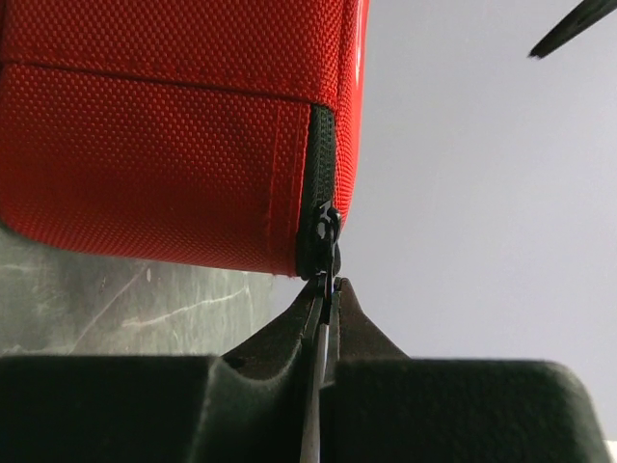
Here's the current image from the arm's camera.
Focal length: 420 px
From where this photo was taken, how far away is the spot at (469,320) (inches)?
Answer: about 32.2 inches
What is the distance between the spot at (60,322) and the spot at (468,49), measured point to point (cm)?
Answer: about 73.1 centimeters
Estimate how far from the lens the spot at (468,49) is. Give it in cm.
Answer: about 69.0 centimeters
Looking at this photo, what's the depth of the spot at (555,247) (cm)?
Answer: about 72.7 centimeters
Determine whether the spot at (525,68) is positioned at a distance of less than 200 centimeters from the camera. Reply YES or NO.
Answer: YES
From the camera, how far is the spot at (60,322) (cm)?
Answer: about 15.5 centimeters
